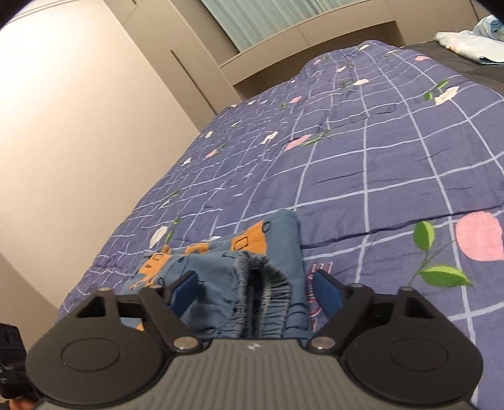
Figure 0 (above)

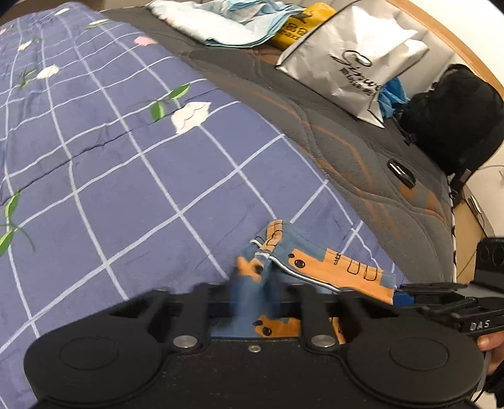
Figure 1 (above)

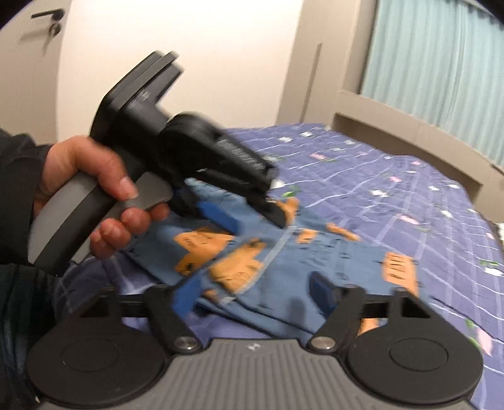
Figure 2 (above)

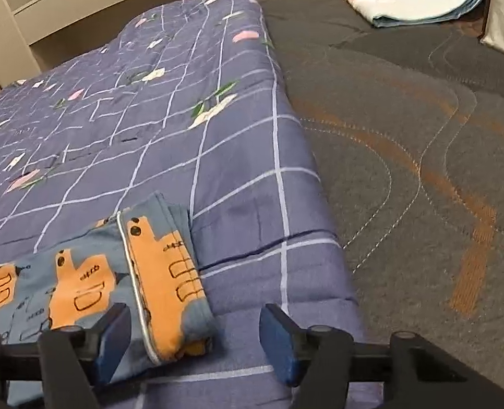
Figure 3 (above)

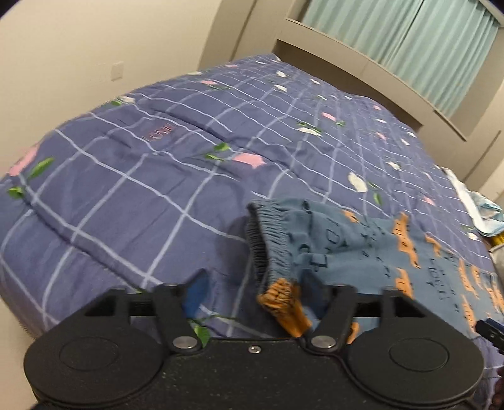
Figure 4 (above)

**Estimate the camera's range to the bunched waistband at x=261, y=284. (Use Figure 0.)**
0.13 m

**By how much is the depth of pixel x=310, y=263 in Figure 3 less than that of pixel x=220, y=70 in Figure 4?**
0.40 m

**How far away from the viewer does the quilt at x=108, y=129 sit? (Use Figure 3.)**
0.45 m

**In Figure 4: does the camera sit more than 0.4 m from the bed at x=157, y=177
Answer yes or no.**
no

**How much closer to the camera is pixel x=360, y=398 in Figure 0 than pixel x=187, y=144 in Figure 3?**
0.30 m

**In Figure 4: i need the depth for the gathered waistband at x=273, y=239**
0.17 m

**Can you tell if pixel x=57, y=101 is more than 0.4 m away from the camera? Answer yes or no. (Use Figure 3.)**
yes

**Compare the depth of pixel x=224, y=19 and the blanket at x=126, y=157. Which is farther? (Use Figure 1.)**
pixel x=224, y=19

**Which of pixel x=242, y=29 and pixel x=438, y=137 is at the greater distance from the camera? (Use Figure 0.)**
pixel x=242, y=29

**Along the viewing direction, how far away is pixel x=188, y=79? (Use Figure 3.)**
0.50 m

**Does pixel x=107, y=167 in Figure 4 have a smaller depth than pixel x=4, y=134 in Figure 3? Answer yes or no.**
yes

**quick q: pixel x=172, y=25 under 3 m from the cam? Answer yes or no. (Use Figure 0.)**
yes

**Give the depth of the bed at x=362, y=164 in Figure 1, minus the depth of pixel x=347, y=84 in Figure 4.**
-1.20 m

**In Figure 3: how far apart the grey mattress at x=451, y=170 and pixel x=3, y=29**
2.07 m

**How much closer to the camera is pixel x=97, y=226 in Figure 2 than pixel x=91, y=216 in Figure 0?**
1.08 m

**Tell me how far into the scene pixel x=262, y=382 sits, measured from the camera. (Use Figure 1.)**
0.05 m

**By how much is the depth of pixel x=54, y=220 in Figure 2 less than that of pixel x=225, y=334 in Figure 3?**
0.07 m

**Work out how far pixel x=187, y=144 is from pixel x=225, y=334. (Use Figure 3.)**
0.20 m

